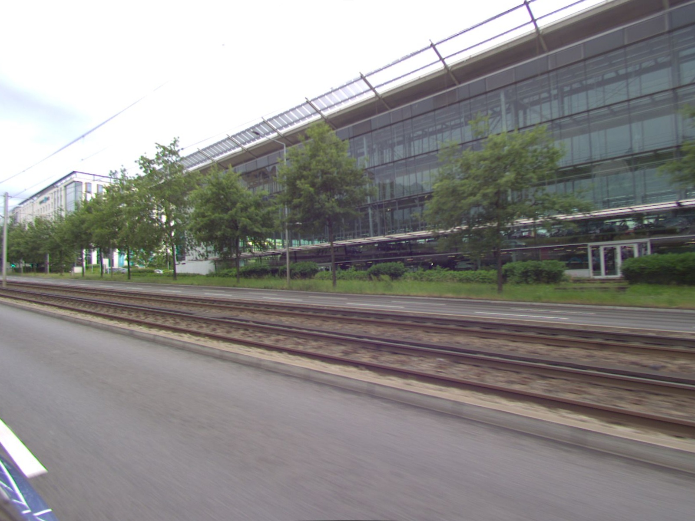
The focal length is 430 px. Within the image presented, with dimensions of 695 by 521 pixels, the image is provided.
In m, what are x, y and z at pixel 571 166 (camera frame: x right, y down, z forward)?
(16.70, -6.83, 32.09)

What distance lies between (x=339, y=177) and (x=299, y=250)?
993 inches

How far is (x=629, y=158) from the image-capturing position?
30050 mm

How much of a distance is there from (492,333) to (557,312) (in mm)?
8462

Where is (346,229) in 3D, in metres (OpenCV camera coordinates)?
(-0.08, -2.02, 29.13)

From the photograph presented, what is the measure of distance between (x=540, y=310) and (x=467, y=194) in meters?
9.46

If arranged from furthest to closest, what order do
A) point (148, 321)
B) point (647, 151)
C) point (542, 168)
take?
point (647, 151) → point (542, 168) → point (148, 321)

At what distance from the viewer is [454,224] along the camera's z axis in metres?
23.4

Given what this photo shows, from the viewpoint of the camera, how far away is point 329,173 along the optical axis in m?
28.4

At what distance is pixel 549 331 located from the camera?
9.40 meters

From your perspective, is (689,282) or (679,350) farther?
(689,282)

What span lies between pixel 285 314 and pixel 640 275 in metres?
20.5

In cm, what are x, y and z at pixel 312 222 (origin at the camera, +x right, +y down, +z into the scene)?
(-264, -282, 3264)

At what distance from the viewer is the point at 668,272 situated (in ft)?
73.6

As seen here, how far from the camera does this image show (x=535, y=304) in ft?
65.1

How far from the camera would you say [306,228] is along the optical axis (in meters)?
30.9

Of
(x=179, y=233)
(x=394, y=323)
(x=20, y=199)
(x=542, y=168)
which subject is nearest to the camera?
(x=394, y=323)

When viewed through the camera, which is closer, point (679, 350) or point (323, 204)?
point (679, 350)

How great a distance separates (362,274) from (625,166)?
2130 centimetres

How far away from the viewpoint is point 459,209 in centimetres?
2144

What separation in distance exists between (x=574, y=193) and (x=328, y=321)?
16742mm

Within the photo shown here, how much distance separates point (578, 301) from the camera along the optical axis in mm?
18948

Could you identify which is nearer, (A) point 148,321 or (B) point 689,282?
(A) point 148,321
